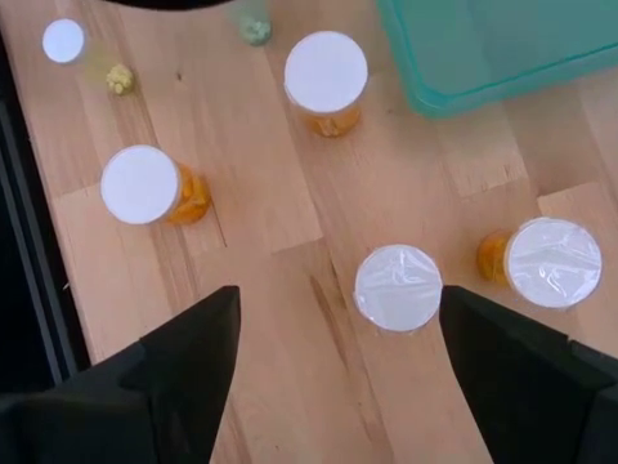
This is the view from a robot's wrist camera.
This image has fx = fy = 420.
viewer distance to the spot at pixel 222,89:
29.4 centimeters.
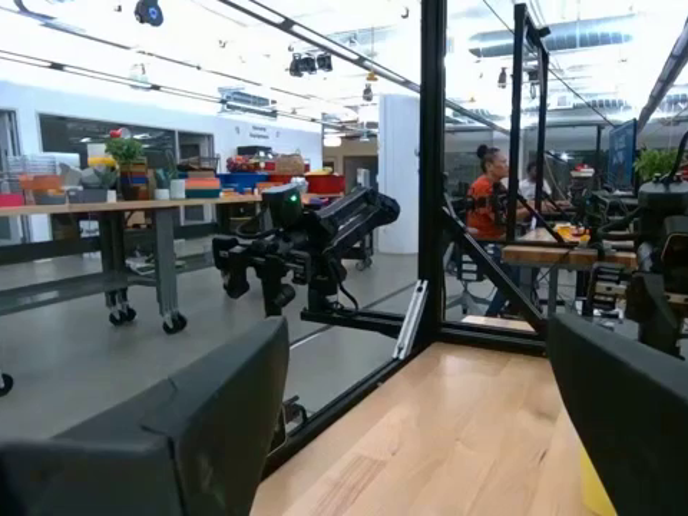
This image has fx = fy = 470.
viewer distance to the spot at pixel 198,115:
581.9 centimeters.
